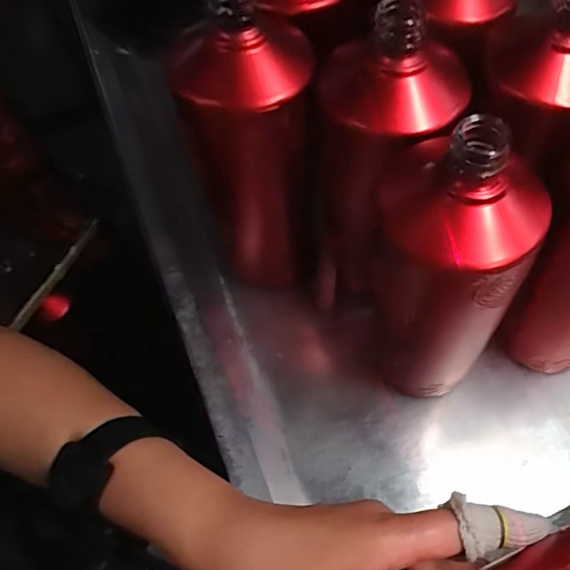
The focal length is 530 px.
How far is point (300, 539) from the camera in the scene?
9.26 inches

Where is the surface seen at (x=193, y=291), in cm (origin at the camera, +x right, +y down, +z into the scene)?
(-7.2, 0.8, 46.0)

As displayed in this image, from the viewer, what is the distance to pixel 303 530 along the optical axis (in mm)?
239

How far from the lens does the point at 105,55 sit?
0.63 m

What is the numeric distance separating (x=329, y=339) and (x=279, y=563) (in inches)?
8.45

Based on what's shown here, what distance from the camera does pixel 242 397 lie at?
0.40 m

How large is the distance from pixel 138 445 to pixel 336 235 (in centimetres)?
20.9

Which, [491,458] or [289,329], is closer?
[491,458]

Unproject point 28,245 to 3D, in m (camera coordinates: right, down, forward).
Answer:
(-0.276, -0.038, 0.651)

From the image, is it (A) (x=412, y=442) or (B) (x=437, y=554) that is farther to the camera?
(A) (x=412, y=442)

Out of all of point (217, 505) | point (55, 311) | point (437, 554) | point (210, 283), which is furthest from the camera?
point (55, 311)

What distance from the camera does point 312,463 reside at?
368mm

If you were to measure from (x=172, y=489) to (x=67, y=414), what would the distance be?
0.09 m

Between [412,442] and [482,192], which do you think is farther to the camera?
[412,442]

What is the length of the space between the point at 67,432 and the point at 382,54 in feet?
0.86

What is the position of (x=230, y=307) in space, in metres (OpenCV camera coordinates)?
(-0.041, 0.021, 0.443)

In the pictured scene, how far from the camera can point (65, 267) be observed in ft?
2.21

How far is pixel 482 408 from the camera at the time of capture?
37.4cm

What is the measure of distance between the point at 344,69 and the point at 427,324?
0.15 m

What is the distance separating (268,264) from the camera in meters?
0.45

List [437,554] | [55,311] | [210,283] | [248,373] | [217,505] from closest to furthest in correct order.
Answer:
[437,554] → [217,505] → [248,373] → [210,283] → [55,311]

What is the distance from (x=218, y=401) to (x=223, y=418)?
1.4 centimetres

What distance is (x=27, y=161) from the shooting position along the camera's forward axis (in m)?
0.60
